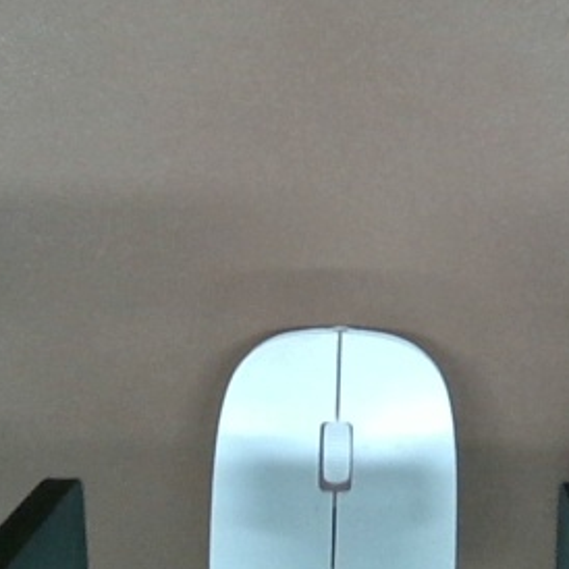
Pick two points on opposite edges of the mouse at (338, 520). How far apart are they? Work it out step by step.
Physical size ≈ 5.6 cm
Endpoints: (210, 520), (455, 520)
Size in pixels = 455 − 210 = 245 px
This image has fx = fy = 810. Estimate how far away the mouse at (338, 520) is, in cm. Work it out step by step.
Depth = focal length × physical size ÷ size in pixels = 810 × 5.6 ÷ 245 = 18.5 cm
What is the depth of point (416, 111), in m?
0.193
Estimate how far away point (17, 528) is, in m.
0.130
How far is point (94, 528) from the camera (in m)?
0.202
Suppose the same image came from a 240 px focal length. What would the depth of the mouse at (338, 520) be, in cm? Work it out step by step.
Depth = focal length × physical size ÷ size in pixels = 240 × 5.6 ÷ 245 = 5.5 cm
